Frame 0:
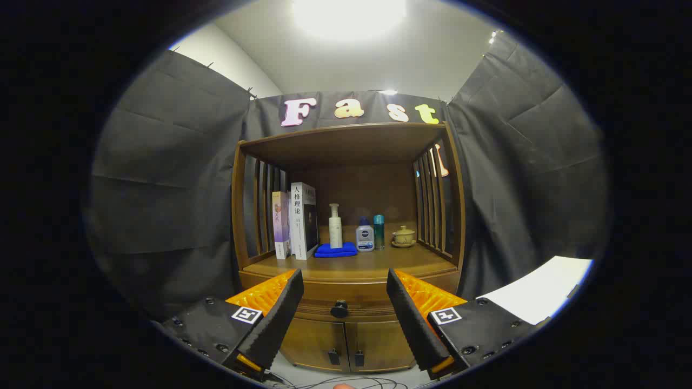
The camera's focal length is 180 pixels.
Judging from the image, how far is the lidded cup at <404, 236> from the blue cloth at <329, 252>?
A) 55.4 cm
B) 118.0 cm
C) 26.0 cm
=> C
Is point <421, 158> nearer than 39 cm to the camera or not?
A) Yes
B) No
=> B
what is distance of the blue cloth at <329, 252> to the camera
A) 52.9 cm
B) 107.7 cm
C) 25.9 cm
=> A
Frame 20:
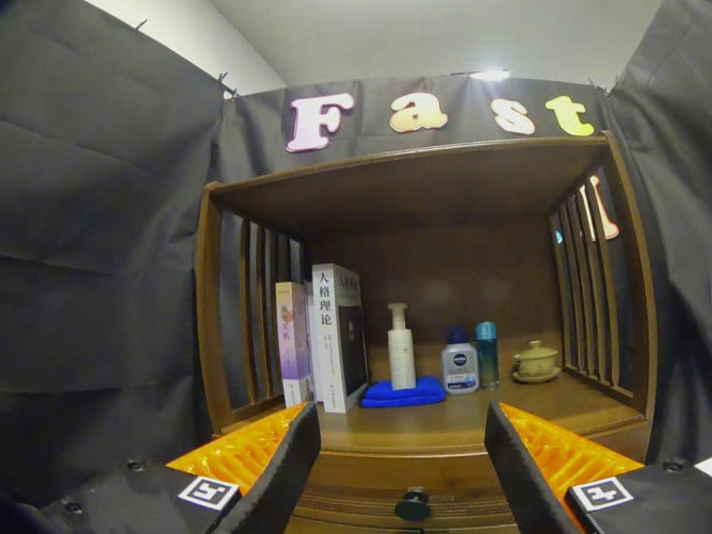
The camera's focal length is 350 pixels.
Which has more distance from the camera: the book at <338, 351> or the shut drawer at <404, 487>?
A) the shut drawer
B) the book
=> B
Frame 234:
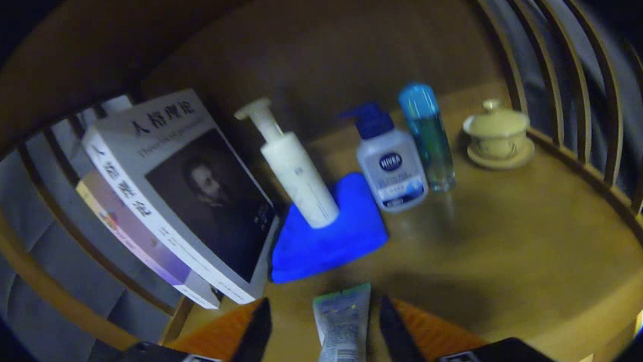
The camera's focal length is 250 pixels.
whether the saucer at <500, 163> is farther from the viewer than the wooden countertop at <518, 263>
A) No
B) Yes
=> B
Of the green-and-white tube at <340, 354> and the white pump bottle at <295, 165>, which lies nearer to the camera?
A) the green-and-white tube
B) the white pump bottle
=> A
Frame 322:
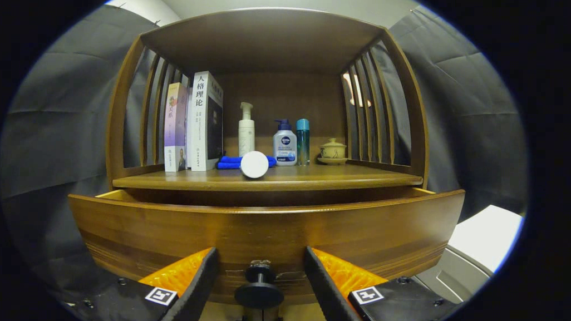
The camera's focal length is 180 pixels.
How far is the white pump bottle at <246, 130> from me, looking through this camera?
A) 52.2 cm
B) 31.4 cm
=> A
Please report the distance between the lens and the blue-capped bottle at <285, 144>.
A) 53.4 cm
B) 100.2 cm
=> A
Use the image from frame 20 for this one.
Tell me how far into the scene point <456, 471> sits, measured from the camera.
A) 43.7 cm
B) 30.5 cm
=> B
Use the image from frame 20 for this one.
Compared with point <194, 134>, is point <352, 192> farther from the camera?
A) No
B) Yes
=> A
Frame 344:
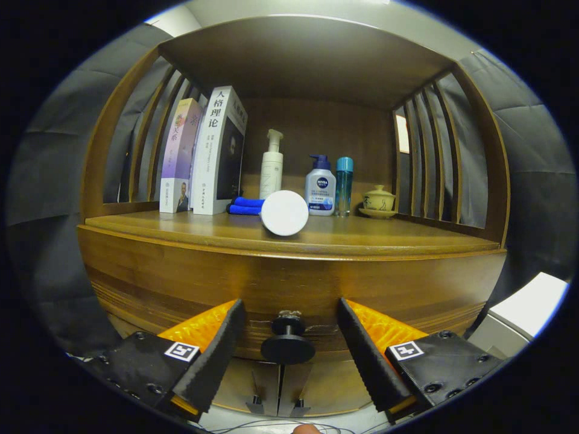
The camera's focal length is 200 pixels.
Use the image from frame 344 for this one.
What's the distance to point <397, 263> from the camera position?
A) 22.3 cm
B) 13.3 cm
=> B
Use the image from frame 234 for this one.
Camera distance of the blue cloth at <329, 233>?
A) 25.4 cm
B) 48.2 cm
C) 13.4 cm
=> A
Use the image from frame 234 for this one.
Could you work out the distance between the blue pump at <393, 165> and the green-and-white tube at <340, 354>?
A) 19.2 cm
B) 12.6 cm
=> A
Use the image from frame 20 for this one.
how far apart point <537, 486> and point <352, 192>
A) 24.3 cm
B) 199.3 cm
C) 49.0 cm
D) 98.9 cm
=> C
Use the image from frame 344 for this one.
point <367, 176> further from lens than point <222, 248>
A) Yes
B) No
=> A
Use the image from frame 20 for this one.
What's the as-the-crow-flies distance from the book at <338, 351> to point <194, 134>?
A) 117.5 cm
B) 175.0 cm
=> A
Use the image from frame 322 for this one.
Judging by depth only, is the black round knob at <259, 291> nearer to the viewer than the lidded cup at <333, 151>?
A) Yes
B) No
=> A
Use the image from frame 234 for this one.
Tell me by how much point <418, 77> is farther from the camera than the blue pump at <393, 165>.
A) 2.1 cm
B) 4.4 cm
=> B
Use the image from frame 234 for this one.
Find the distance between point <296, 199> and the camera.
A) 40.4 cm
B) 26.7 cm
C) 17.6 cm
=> B
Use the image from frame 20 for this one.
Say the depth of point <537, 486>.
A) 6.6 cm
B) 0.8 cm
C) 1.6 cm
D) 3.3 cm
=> A
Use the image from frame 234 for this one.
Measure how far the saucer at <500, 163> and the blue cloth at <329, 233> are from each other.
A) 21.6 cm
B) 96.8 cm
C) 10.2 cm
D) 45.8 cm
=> A
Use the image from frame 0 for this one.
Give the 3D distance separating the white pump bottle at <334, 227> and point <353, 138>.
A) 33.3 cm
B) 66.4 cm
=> A
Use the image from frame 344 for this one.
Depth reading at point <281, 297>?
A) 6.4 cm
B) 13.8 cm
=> B
